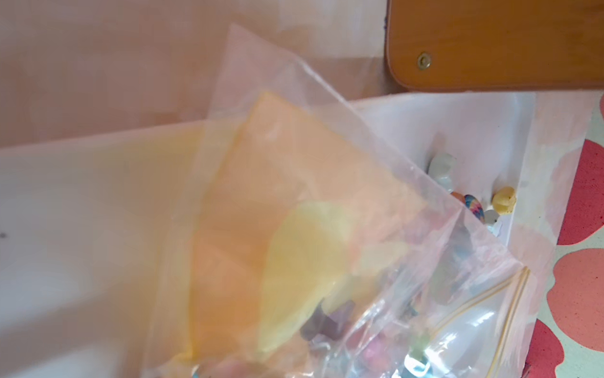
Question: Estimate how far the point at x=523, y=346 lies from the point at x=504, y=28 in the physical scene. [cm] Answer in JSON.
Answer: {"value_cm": 66.6}

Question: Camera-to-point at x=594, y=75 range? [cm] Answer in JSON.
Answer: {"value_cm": 10.9}

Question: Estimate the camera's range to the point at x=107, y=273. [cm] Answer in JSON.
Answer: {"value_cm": 9.1}

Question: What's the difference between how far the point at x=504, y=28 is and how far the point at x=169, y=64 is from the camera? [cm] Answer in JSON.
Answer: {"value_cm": 3.0}

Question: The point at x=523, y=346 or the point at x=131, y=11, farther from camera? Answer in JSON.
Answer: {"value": "point at x=523, y=346"}

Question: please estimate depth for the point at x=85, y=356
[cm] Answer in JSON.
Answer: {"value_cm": 9.0}

